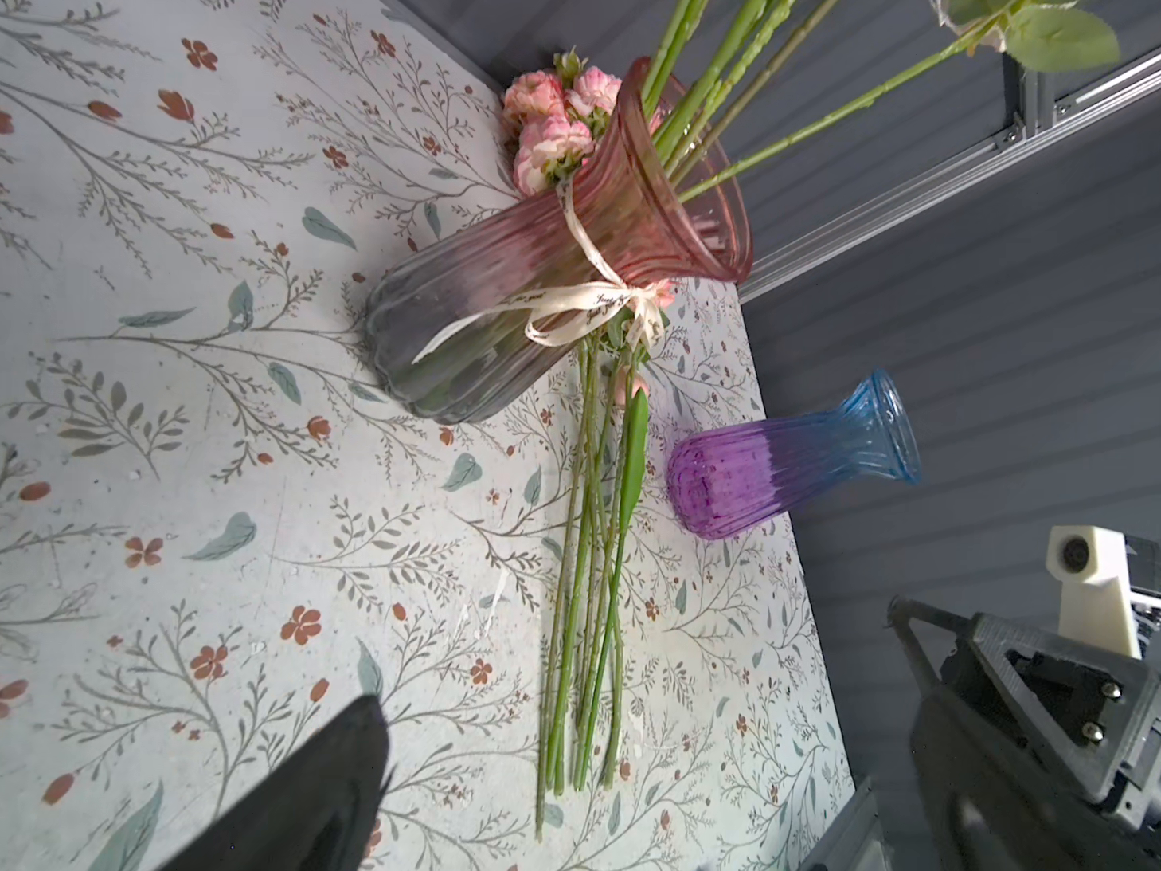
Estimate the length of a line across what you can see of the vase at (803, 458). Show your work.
Physical span: about 23.6 cm
Opposite edges: (672, 504), (908, 422)
Apparent span = sqrt((908 - 672)^2 + (504 - 422)^2) = 250 px
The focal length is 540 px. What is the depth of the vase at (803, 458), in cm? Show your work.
Depth = focal length * physical span / apparent span = 540 * 23.6 / 250 = 51.0 cm
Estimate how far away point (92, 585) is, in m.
0.202
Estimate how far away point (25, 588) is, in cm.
18.9
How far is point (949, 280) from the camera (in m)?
0.770
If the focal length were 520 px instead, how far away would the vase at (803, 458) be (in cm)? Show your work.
Depth = focal length * physical span / apparent span = 520 * 23.6 / 250 = 49.1 cm
